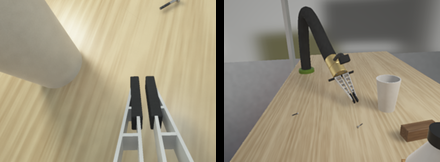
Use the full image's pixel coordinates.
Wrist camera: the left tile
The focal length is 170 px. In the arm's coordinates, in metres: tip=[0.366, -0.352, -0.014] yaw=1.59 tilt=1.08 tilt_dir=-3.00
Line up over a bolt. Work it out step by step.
Bolt: at (172, 1)
Going straight down, the gripper lands at: (146, 92)
Error right in the picture ≈ 0.035 m
Error up in the picture ≈ 0.094 m
Picture right, in the arm's axes = (cos(yaw), sin(yaw)) = (cos(1.59), sin(1.59)) = (-0.019, 1.000)
Picture up, in the arm's axes = (-sin(yaw), cos(yaw)) = (-1.000, -0.019)
Move = error right × picture right + error up × picture up = 0.035 × (-0.019, 1.000) + 0.094 × (-1.000, -0.019) = (-0.095, 0.033) m
New position = tip + move = (0.366, -0.352) + (-0.095, 0.033) = (0.271, -0.319) m
Length of the move = √((-0.095)² + 0.033²) = 0.101 m
Already lined up (within 0.02 m)? 0.101 ≥ 0.02, so no
